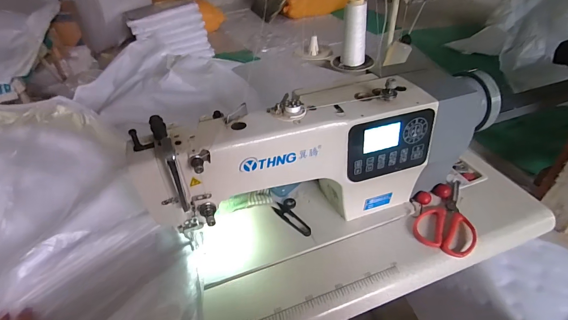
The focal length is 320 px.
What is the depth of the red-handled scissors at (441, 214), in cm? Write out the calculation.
Edges: (455, 180), (455, 257)
Actual size across the line of sight ≈ 14.5 cm
Size in pixels = 257 - 180 = 77 px
Distance from the camera = focal length × actual size / size in pixels = 320 × 14.5 / 77 = 60.3 cm
